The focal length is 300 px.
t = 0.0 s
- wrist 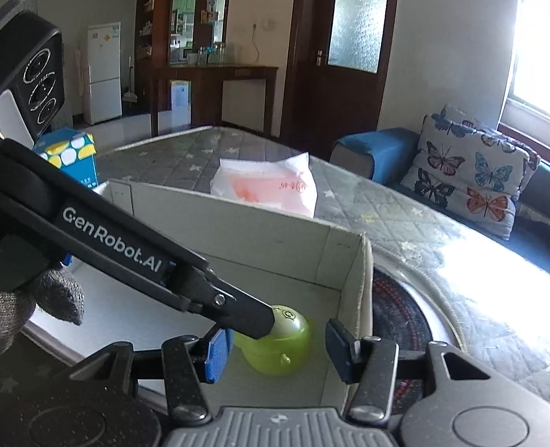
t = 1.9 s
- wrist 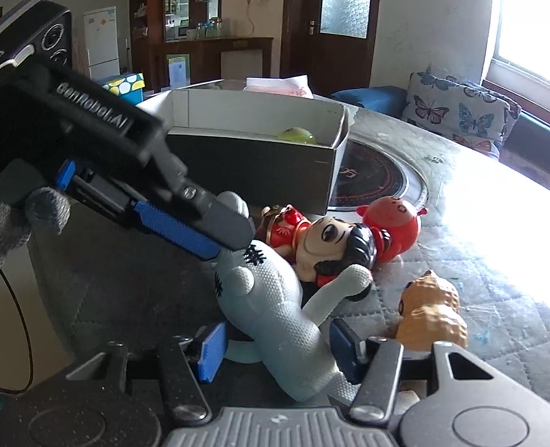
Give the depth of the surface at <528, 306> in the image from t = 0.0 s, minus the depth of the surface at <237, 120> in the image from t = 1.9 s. -16.7 centimetres
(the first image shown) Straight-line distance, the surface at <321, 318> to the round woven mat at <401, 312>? 9.0 centimetres
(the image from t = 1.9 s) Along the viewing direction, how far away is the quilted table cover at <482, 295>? 21.7 centimetres
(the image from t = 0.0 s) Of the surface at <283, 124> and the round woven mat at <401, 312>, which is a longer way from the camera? The surface at <283, 124>
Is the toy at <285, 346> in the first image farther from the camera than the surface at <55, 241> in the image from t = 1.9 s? No
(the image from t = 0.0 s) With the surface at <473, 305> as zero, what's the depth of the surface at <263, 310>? -13.8 centimetres
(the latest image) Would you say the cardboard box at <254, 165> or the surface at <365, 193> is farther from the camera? The surface at <365, 193>
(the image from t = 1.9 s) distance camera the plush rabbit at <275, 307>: 15.6 centimetres
